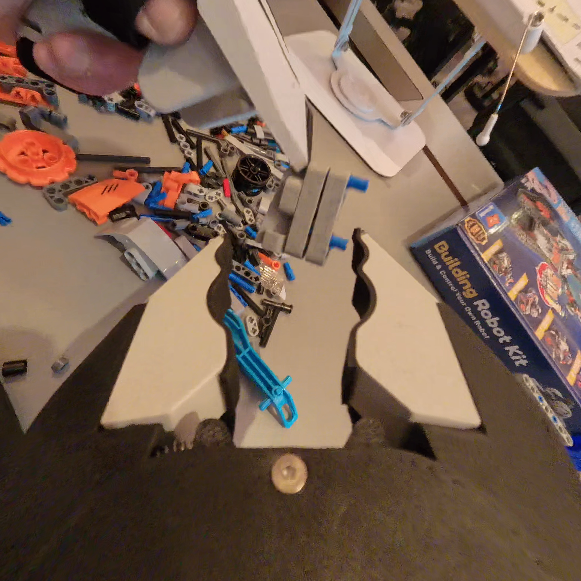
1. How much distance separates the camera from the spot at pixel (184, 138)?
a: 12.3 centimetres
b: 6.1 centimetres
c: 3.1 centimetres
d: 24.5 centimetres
d
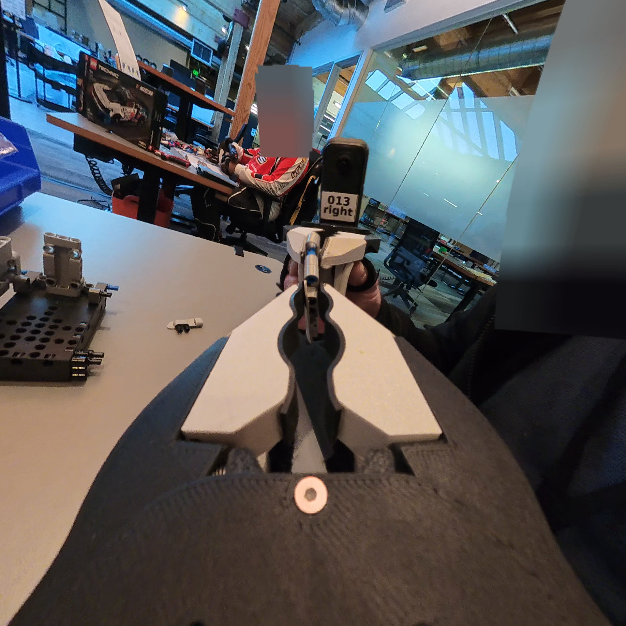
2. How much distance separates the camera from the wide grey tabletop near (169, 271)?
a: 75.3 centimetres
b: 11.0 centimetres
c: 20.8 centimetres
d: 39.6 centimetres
d
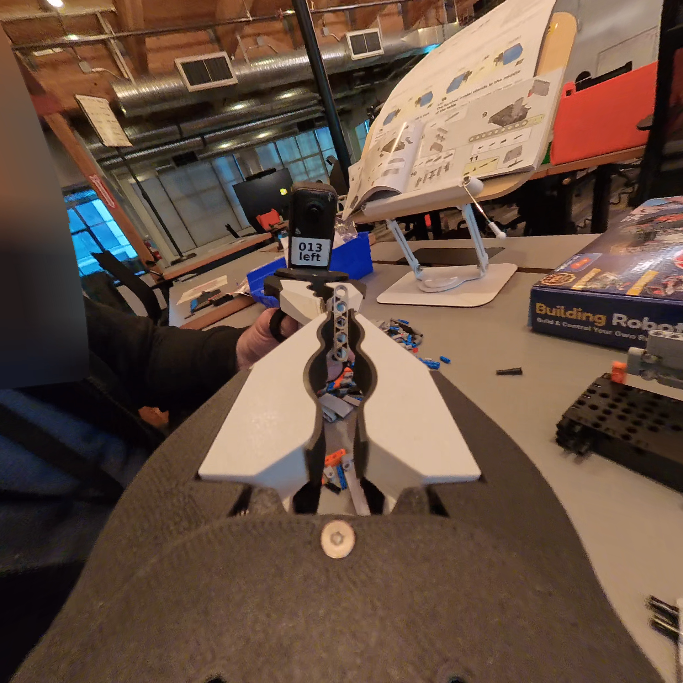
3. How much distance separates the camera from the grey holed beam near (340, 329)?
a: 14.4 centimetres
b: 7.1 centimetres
a
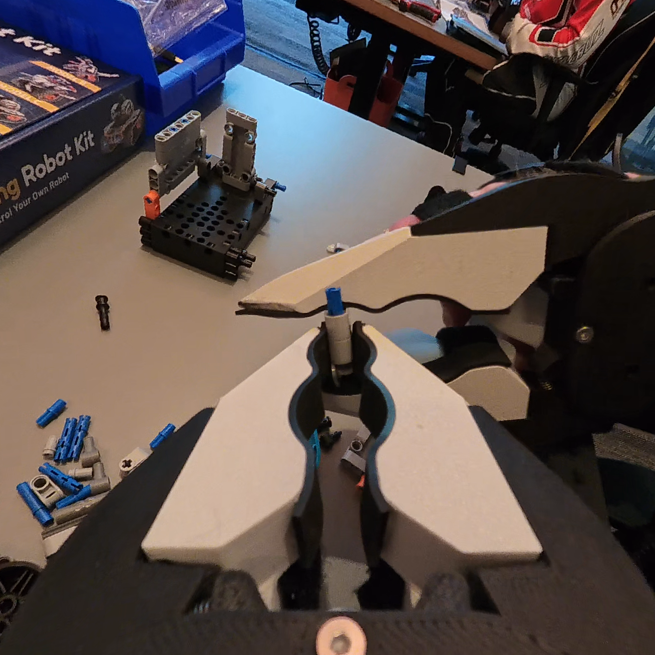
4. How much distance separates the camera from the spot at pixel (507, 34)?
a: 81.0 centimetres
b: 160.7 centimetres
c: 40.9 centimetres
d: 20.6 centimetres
b
